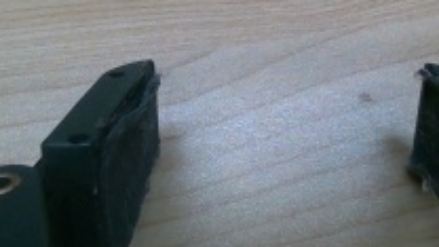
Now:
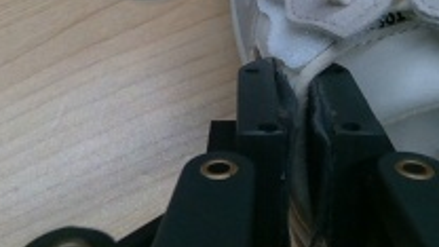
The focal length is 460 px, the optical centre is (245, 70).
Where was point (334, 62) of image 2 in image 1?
out of view
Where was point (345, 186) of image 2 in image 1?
on the gripper
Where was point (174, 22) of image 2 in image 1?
out of view
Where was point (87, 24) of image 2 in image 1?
out of view
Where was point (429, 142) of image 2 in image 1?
out of view
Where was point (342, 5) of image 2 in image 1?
out of view
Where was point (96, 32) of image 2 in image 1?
out of view
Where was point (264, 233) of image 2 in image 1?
on the gripper
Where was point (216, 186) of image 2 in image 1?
on the gripper
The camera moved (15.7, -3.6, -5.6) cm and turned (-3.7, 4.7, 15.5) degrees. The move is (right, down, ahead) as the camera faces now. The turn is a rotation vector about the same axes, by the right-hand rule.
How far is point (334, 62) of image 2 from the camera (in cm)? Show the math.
Same point in image 1: out of view, so can't triangulate
Estimated depth ≈ 10.8 cm
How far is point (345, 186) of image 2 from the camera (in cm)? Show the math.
Same point in image 1: it moves with the camera, so can't triangulate
Estimated depth ≈ 7.8 cm
